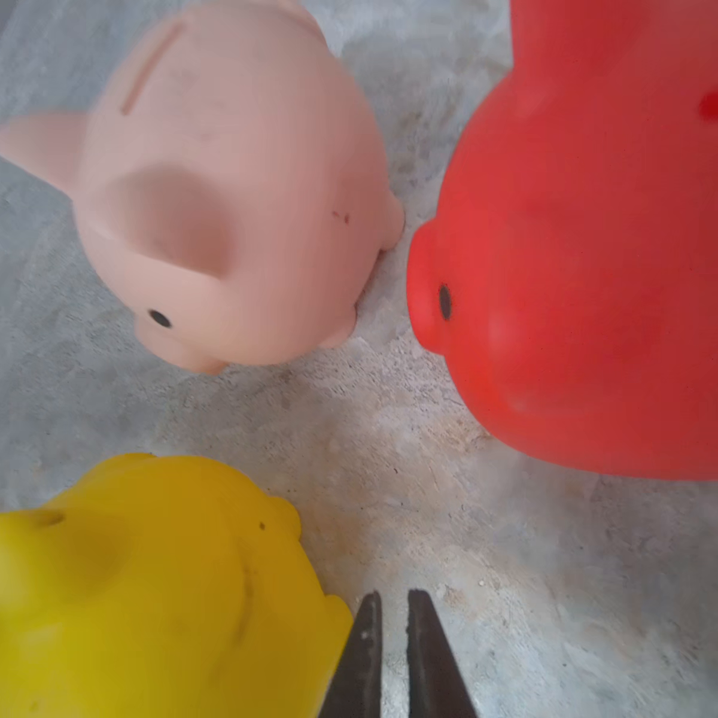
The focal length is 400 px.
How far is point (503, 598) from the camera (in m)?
0.154
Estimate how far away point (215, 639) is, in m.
0.111
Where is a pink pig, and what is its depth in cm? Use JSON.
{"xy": [222, 166], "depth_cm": 11.4}
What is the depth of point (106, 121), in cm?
11.9
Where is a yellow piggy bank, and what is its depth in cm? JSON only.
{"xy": [146, 602], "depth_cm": 10.4}
